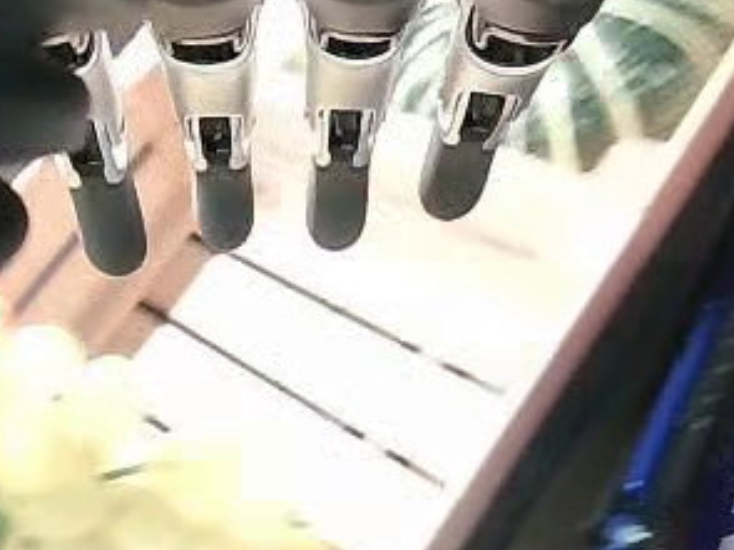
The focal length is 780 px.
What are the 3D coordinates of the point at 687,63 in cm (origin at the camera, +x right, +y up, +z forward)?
(17.3, 11.1, 48.5)

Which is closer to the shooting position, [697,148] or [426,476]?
[697,148]

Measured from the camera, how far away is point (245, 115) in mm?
158

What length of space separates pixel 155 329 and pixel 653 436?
1.247 ft

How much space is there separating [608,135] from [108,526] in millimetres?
365

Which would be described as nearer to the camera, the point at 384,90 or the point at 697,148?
the point at 384,90

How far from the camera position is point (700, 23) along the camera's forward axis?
1.626 feet

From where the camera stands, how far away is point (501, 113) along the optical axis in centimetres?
15.5

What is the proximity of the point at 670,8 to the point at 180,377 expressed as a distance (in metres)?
0.394

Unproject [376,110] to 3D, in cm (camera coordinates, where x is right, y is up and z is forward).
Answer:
(0.1, 3.0, 15.9)

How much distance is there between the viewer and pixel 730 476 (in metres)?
0.447

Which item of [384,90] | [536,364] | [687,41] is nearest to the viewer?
[384,90]

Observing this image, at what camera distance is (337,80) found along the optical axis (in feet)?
0.487

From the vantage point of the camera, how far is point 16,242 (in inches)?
2.65

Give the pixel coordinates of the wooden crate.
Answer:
(371, 367)

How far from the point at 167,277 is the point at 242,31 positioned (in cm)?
53.4

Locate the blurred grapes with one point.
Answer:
(125,516)

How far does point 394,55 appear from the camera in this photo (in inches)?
5.69

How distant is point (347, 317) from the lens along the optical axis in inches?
23.69
